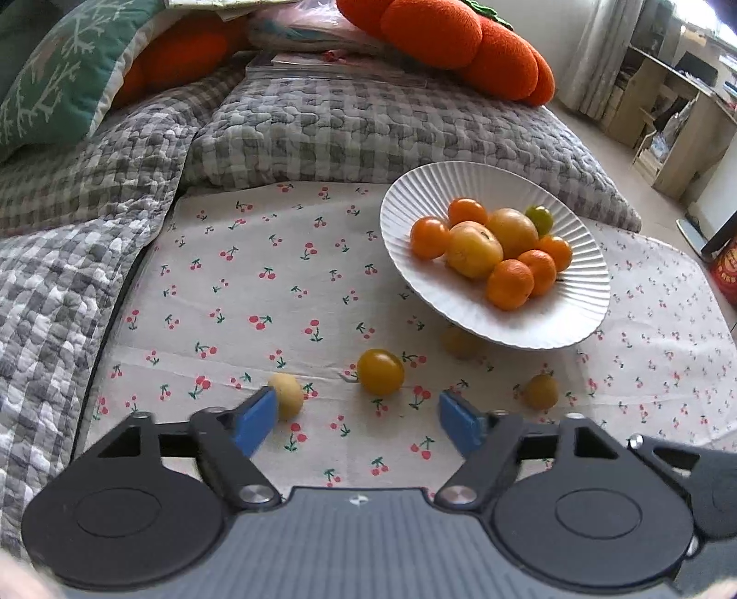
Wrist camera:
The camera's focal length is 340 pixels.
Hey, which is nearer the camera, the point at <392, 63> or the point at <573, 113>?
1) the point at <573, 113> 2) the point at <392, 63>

2

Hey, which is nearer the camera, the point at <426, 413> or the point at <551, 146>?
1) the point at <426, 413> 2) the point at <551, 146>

1

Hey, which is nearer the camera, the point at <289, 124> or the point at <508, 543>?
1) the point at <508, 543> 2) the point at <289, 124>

1

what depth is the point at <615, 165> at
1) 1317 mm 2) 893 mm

1

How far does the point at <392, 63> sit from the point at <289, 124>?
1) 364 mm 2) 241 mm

2

